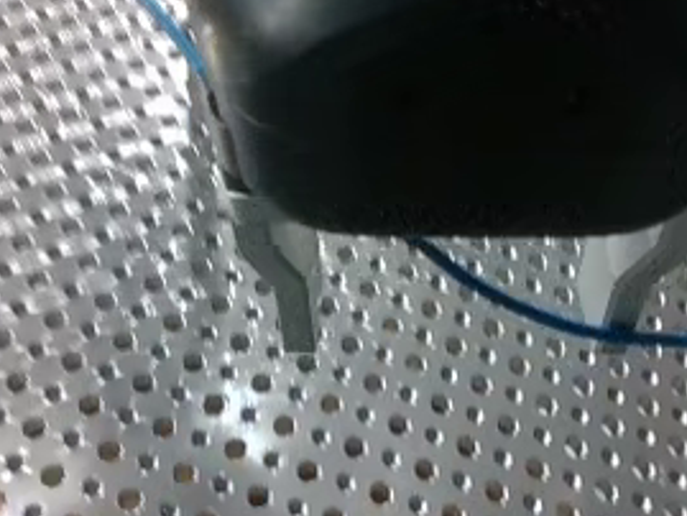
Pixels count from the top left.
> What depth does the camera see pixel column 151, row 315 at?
Approx. 32.1 cm.
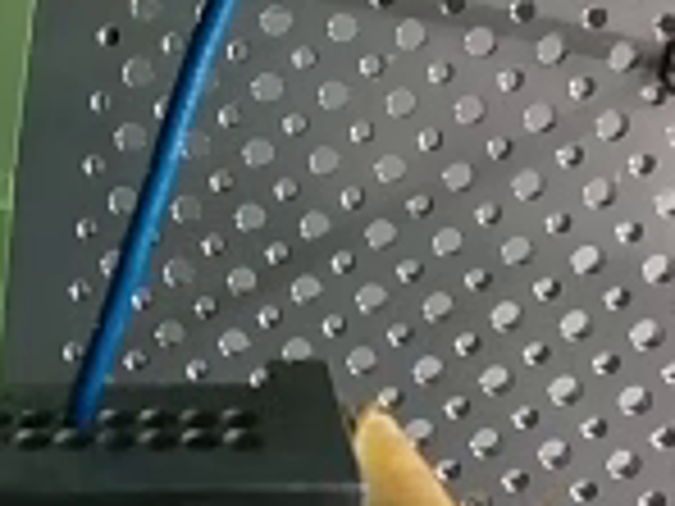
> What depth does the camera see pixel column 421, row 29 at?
Approx. 41.9 cm.
